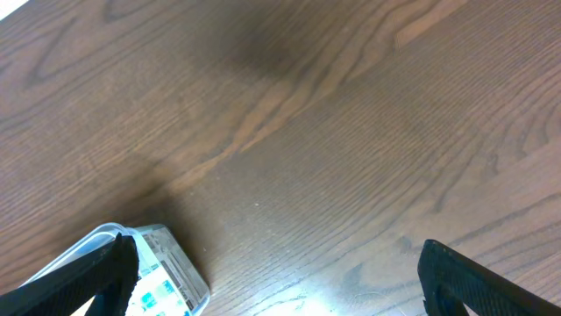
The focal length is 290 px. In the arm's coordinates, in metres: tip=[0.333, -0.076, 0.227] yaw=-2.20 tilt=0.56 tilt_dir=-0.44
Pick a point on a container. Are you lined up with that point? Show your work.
Container: pixel (170, 293)
Going straight down, the gripper lands at: (301, 211)
Gap right in the picture ≈ -0.125 m
Gap up in the picture ≈ -0.078 m
Picture right, in the arm's axes = (cos(yaw), sin(yaw)) = (cos(-2.20), sin(-2.20)) = (-0.589, -0.808)
Picture up, in the arm's axes = (-sin(yaw), cos(yaw)) = (0.808, -0.589)
Move = gap right × picture right + gap up × picture up = -0.125 × (-0.589, -0.808) + (-0.078) × (0.808, -0.589) = (0.011, 0.147) m
Goal = tip + move = (0.333, -0.076) + (0.011, 0.147) = (0.344, 0.071) m
Distance to move = √(0.011² + 0.147²) = 0.147 m
Lined up (within 0.02 m)? 0.147 ≥ 0.02, so no
